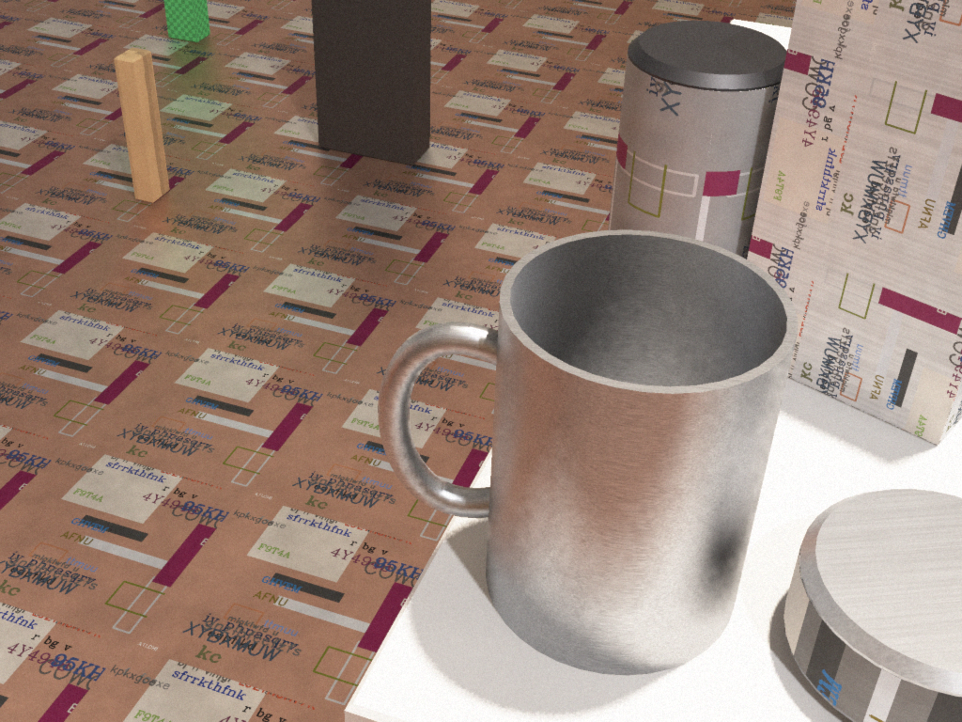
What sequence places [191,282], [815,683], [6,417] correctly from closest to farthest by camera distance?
[815,683]
[6,417]
[191,282]

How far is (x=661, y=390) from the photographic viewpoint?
0.992ft

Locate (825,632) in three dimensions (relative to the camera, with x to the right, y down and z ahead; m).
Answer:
(0.101, 0.080, 0.347)

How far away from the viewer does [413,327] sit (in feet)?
6.457

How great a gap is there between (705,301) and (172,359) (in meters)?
1.602

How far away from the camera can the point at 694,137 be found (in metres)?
0.455

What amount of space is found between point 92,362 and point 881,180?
5.316ft

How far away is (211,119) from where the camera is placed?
259.8cm

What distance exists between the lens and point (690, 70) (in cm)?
44.6

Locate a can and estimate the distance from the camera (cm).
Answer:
(695, 131), 45.4 cm

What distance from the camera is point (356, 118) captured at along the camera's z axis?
7.972 feet

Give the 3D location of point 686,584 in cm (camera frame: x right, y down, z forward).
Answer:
(6.0, 6.5, 34.6)

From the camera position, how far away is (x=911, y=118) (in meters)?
0.411

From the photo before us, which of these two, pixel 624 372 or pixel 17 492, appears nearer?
pixel 624 372

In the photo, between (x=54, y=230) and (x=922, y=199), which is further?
(x=54, y=230)

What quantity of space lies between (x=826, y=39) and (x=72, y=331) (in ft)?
5.584

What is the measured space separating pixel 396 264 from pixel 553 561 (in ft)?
5.924

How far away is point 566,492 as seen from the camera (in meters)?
0.330
